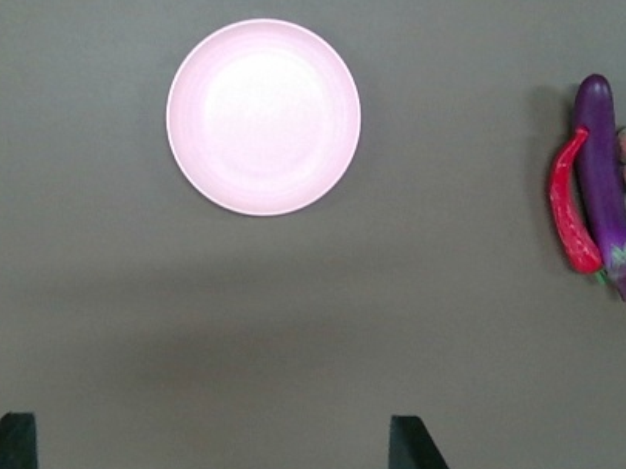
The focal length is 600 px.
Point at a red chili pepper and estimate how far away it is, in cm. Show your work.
Location: (582, 250)
Edge pixels: (566, 144), (580, 272)
Size in pixels = sqrt((580 - 566)**2 + (272 - 144)**2) = 129 px
Physical size ~ 14.3 cm
Distance from the camera = focal length * physical size / size in pixels = 600 * 14.3 / 129 = 66.5 cm
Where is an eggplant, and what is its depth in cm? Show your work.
Location: (599, 168)
Edge pixels: (586, 77), (616, 288)
Size in pixels = sqrt((616 - 586)**2 + (288 - 77)**2) = 213 px
Physical size ~ 23.2 cm
Distance from the camera = focal length * physical size / size in pixels = 600 * 23.2 / 213 = 65.4 cm
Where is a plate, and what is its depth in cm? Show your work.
Location: (264, 107)
Edge pixels: (263, 19), (263, 215)
Size in pixels = 215 - 19 = 196 px
Physical size ~ 19.9 cm
Distance from the camera = focal length * physical size / size in pixels = 600 * 19.9 / 196 = 60.9 cm
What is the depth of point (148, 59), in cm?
61.7
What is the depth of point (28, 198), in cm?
62.6
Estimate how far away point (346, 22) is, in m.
0.624
